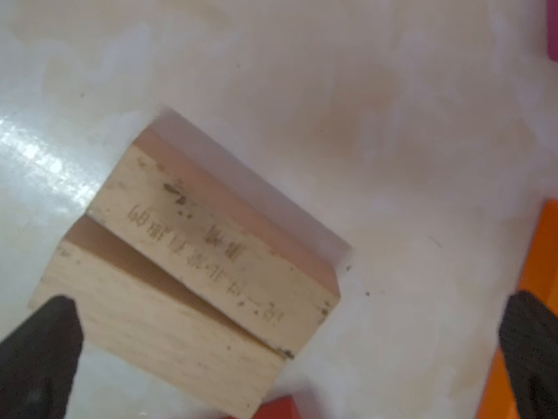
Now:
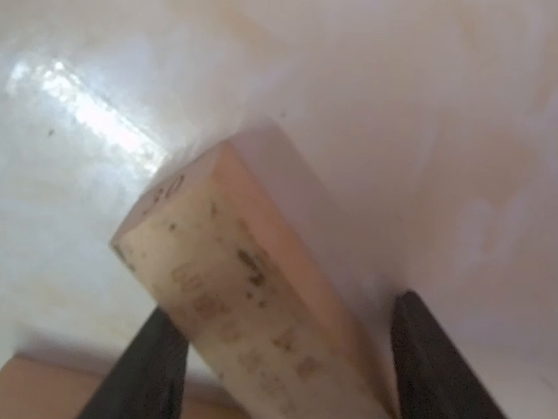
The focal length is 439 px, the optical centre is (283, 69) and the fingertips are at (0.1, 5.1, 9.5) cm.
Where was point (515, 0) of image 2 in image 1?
out of view
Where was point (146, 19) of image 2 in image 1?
[146, 11]
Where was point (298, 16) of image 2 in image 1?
[241, 2]
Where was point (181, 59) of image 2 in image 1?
[169, 36]
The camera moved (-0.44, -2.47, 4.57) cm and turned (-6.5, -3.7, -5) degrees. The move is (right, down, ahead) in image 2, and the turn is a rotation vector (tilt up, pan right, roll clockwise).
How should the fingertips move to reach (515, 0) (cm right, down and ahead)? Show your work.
Same point in image 1: out of view, so can't triangulate
Depth: about 7.6 cm
Right of the camera = (x - centre x) * depth / focal length = (515 - 283) * 7.6 / 439 = 4.0 cm
Down from the camera = (y - centre y) * depth / focal length = (0 - 69) * 7.6 / 439 = -1.2 cm
Offset = (right, down, depth) - fingertips = (4.0, -1.2, 7.6) - (0.1, 5.1, 9.5) = (3.9, -6.3, -1.9) cm
If I closed now, would that point be between the fingertips? no
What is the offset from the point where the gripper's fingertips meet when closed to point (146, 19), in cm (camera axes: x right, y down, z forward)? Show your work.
Same point in image 1: (146, 11)
Lens distortion: small
With the camera's turn undone = (146, 11) rotated by (6.5, 3.7, 5) degrees = (182, -50)
Shift in y = -50 - 19 = -69 px
Pixels from centre = -50 - 69 = -119 px
Depth = (focal length * move down - pixels from centre * move ahead) / shift = (439 * (-2.47) - (-119) * 4.57) / (-69) = (-1084.33 - (-543.83)) / (-69) = -540.5 / (-69) = 7.8 cm
Right of the camera = (x - centre x) * depth / focal length = (146 - 283) * 7.8 / 439 = -2.4 cm
Down from the camera = (y - centre y) * depth / focal length = (19 - 69) * 7.8 / 439 = -0.9 cm
Offset = (right, down, depth) - fingertips = (-2.4, -0.9, 7.8) - (0.1, 5.1, 9.5) = (-2.5, -6.0, -1.7) cm
If I closed now, would that point be between the fingertips? no
